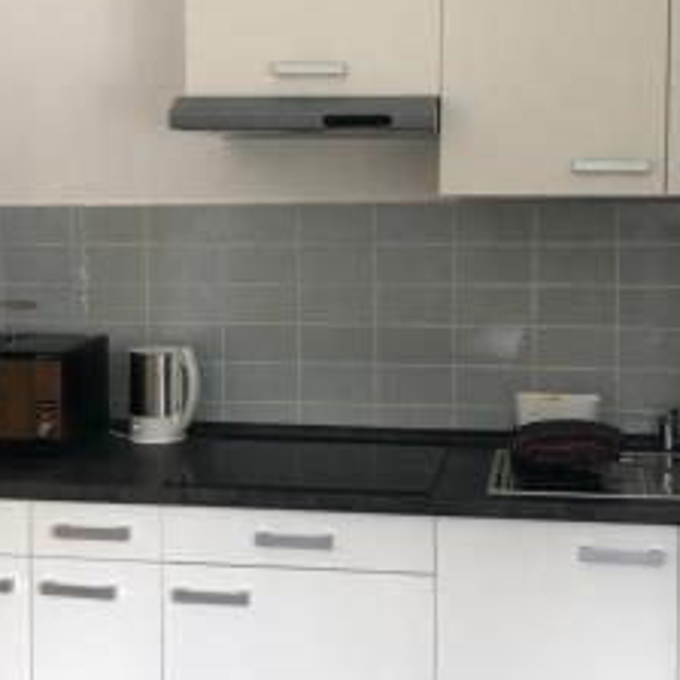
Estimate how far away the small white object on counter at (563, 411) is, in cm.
301.6
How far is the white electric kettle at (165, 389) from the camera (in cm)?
305.3
